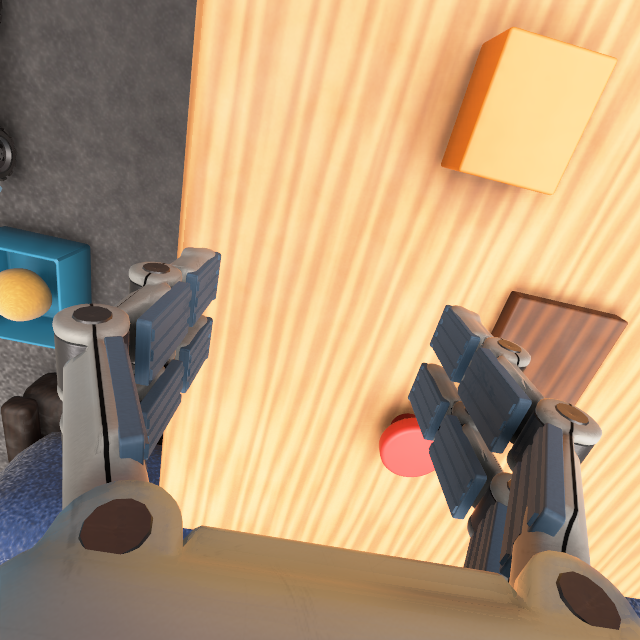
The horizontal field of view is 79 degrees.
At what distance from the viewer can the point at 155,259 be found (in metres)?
1.028

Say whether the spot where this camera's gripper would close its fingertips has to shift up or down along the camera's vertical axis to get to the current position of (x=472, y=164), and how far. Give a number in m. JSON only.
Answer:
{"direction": "up", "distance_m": 0.099}

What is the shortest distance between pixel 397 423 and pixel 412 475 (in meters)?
0.051

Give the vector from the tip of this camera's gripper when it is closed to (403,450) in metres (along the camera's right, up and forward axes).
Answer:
(0.068, -0.097, 0.169)

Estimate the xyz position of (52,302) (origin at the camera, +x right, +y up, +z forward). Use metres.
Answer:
(-0.748, 0.049, 1.075)

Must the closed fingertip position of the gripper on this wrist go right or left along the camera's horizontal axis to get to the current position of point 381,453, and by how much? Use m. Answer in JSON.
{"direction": "right", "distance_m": 0.050}

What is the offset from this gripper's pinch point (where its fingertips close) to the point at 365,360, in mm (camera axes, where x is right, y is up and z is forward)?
(37, -24, 173)

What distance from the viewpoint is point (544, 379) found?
31.1 centimetres

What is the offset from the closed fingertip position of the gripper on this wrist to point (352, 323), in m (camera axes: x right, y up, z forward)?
(0.025, 0.007, 0.158)

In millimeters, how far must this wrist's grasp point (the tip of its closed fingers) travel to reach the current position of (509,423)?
70

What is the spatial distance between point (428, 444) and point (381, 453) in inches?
1.54

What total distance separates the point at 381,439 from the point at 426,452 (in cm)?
3.8

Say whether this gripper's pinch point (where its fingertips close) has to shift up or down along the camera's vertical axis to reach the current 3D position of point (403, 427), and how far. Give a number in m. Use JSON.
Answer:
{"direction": "down", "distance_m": 0.077}

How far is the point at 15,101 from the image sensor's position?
870 millimetres

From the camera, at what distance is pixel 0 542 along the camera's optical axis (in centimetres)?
73.8

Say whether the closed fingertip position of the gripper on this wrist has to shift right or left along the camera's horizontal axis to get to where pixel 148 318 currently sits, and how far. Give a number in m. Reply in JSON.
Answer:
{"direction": "left", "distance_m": 0.042}

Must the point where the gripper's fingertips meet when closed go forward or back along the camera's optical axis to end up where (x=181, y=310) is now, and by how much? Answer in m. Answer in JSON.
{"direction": "back", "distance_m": 0.039}

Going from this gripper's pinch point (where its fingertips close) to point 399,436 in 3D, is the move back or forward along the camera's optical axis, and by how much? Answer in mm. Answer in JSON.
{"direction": "forward", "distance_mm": 162}

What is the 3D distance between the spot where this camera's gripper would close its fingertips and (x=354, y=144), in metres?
0.163

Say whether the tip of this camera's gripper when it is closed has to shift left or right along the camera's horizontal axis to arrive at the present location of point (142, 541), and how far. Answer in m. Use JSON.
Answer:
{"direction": "left", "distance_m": 0.022}
